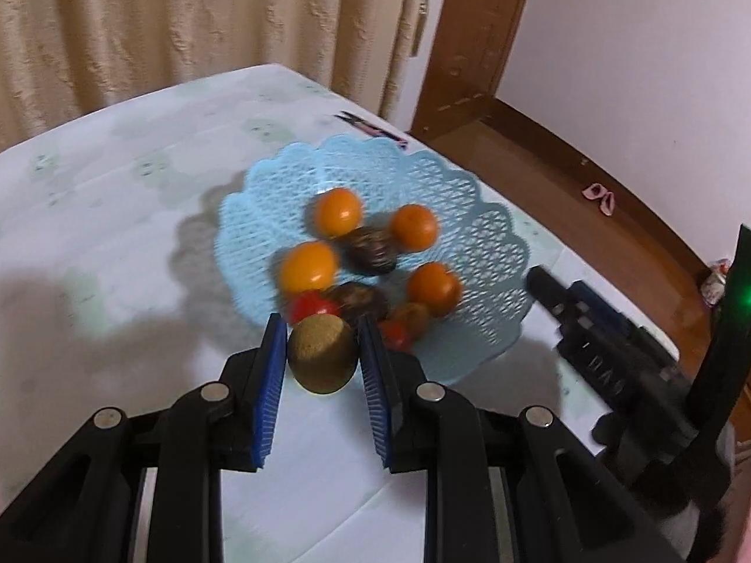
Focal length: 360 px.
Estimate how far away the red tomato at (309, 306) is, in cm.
20.8
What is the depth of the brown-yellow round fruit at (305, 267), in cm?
23.2
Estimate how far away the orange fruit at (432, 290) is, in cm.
24.0
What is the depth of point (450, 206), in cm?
29.2
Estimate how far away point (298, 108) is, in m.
0.438
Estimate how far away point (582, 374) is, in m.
0.114
